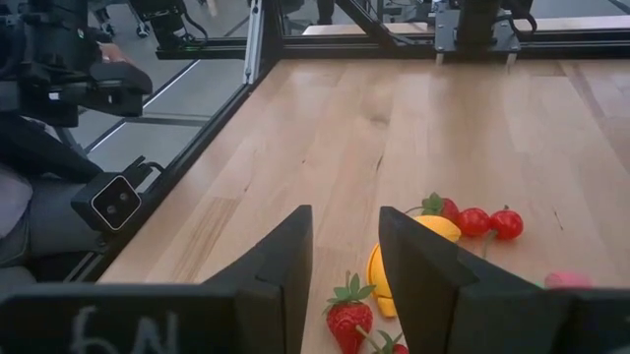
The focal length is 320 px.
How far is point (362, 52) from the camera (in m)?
0.59
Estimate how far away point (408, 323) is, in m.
0.08
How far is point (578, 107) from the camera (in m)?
0.41
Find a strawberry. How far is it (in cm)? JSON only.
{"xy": [348, 313], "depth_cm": 21.8}
